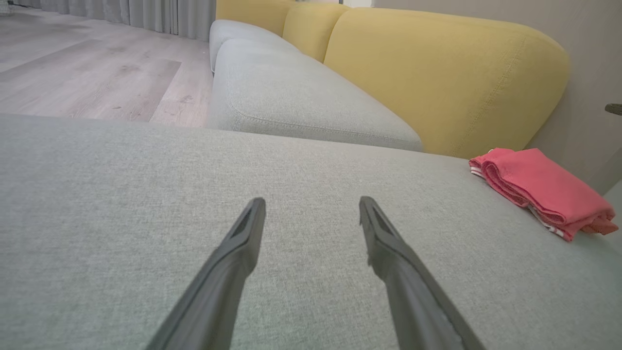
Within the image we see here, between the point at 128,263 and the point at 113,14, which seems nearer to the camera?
the point at 128,263

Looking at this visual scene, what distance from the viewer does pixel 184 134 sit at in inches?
10.68

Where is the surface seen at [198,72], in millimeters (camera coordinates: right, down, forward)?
(-842, -847, 1750)

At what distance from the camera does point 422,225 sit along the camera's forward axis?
0.735 feet

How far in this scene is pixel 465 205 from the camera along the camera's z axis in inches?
11.16

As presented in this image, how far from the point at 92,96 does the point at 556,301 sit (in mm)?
1566

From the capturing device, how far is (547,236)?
0.29 meters

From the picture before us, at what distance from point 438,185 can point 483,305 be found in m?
0.17

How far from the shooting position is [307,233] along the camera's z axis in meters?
0.18

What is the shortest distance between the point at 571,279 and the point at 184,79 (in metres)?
1.89

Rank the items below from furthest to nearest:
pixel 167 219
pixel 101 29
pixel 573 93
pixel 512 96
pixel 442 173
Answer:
pixel 101 29 → pixel 573 93 → pixel 512 96 → pixel 442 173 → pixel 167 219

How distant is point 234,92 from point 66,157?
0.41m

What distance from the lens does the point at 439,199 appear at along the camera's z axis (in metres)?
0.28

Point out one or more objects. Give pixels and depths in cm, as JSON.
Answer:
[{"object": "garment", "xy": [544, 190], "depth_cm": 32.2}, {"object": "yellow backrest", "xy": [437, 73], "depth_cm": 70.4}]

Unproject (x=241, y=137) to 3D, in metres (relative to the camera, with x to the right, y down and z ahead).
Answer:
(-0.090, -0.062, 0.307)

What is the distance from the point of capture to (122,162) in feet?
0.64

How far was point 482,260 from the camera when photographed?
0.21 metres

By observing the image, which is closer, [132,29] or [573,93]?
[573,93]
